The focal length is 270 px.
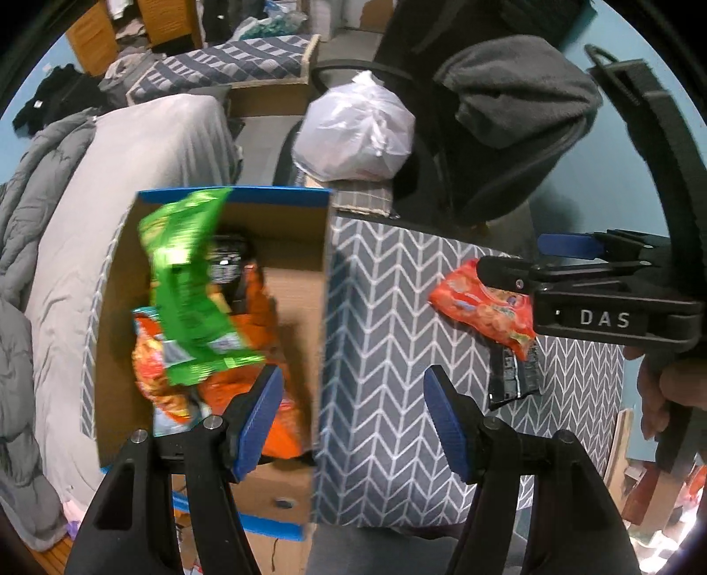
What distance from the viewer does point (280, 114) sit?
3.994ft

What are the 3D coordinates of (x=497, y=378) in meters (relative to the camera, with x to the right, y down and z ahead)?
(0.175, 0.097, 0.284)

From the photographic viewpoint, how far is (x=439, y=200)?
2.006 ft

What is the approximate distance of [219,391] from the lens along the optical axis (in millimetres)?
164

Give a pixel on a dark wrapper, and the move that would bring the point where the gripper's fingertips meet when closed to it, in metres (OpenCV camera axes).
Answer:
[515,376], offset (0.200, 0.061, 0.148)

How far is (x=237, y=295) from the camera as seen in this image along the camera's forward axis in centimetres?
18.3

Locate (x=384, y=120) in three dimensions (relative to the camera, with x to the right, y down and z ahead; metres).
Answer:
(0.067, -0.366, 0.474)

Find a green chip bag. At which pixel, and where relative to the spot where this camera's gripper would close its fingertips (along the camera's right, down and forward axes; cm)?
[190,283], offset (-9.4, -4.3, 0.7)

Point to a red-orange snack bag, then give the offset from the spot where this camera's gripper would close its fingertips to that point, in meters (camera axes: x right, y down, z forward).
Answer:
(482, 310), offset (0.148, -0.021, 0.152)

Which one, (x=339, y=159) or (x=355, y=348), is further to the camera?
(x=339, y=159)

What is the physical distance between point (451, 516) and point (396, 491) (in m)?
0.098

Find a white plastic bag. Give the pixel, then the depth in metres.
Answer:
[354,128], 0.454 metres

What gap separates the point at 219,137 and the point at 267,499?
114.7 cm

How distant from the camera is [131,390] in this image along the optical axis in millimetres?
216

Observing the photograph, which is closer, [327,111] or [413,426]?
[413,426]

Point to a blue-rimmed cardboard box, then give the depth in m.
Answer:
(305, 248), 0.315 m

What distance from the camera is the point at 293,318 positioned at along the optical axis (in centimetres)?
29.7

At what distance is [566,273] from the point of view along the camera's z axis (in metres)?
0.079

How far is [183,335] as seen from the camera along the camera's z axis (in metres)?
0.137

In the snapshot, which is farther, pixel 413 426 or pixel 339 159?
pixel 339 159

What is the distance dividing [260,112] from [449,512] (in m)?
1.714

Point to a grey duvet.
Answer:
(53, 186)

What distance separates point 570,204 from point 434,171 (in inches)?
15.66
